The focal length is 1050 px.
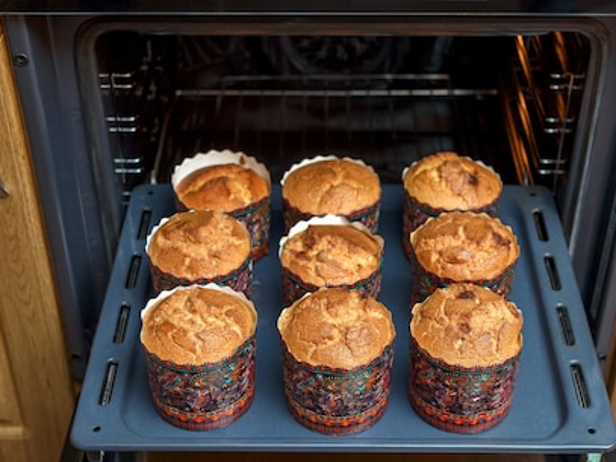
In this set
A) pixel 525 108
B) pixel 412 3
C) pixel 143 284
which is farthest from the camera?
pixel 525 108

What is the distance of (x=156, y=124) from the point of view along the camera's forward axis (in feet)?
5.86

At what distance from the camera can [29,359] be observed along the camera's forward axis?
63.1 inches

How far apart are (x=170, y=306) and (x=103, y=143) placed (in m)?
0.30

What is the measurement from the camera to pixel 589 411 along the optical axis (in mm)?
1276

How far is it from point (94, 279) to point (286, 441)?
473 mm

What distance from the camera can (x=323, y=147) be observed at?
6.13 ft

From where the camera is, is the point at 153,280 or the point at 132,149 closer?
the point at 153,280

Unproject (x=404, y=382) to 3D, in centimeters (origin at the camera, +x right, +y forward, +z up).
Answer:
(12, 133, -19)

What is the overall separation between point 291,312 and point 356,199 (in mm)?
244

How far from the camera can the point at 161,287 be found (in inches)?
54.4

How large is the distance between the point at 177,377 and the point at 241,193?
0.34 m

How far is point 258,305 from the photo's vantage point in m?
1.44

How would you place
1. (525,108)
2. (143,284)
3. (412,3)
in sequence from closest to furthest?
1. (412,3)
2. (143,284)
3. (525,108)

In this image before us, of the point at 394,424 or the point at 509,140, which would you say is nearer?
the point at 394,424

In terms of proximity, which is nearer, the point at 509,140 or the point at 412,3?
the point at 412,3

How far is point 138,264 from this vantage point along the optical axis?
4.92ft

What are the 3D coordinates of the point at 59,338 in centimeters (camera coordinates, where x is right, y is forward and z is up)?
(-37, 158, -16)

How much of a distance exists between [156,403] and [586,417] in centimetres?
52

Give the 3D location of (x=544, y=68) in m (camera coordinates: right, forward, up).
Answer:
(0.38, 1.67, 0.26)

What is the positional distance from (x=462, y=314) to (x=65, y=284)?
60 centimetres

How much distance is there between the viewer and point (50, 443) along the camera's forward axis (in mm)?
1715

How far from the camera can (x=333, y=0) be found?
1.21 metres
